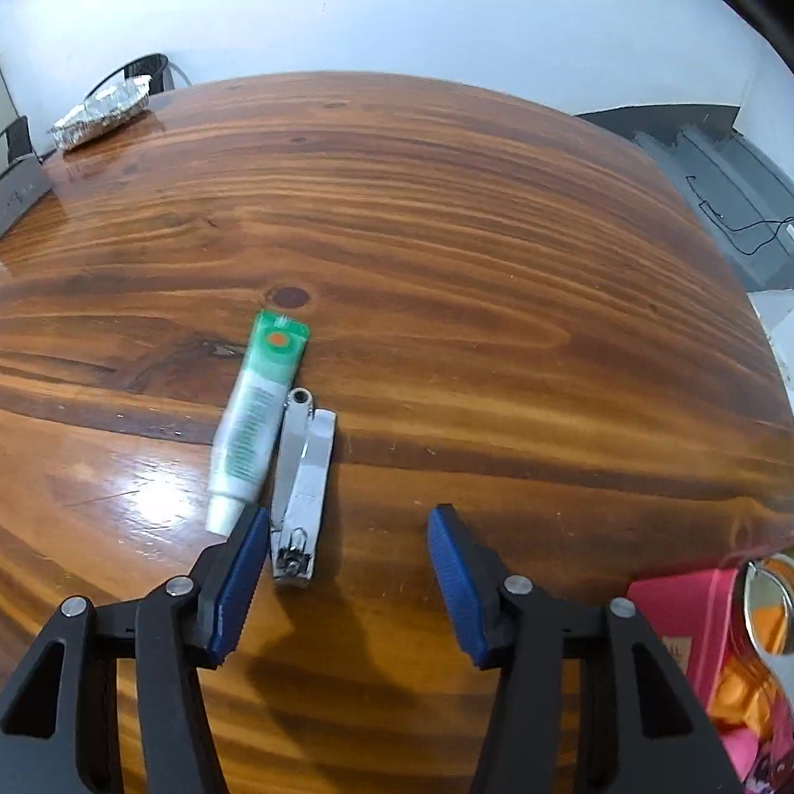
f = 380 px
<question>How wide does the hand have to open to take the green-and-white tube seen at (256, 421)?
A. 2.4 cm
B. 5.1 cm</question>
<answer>A.</answer>
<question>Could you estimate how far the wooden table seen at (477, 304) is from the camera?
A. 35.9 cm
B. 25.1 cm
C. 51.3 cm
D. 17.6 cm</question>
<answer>D.</answer>
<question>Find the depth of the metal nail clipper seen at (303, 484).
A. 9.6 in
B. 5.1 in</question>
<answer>B.</answer>
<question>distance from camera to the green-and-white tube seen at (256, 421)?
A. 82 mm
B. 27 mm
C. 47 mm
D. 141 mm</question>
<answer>D.</answer>
